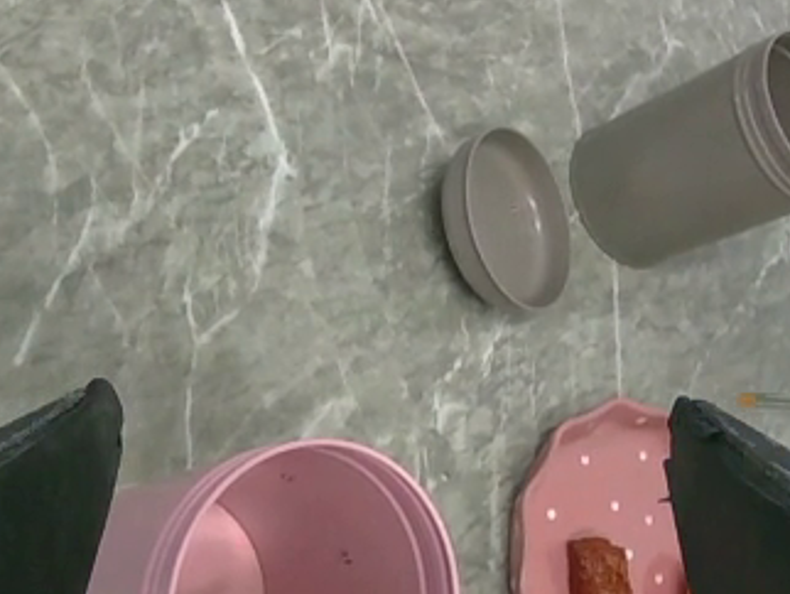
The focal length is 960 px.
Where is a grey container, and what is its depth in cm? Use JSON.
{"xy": [756, 141], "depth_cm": 53.7}
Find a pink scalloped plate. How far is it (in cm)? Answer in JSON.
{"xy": [597, 477], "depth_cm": 58.4}
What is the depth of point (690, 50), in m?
0.775
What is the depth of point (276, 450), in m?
0.307
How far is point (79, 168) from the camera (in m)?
0.450
